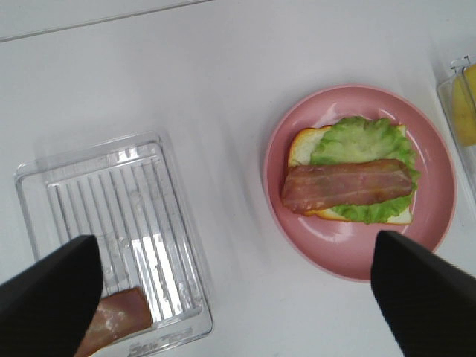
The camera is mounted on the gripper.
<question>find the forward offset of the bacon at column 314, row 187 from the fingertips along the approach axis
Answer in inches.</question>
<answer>9.5 in</answer>
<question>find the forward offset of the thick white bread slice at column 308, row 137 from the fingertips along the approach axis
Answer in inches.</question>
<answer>10.8 in</answer>
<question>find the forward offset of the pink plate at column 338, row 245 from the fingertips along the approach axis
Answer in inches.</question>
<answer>9.4 in</answer>
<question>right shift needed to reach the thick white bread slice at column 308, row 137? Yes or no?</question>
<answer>yes</answer>
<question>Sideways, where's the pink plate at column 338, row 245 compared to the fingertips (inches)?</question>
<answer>right by 4.5 in</answer>
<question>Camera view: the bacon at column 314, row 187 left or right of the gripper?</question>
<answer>right</answer>
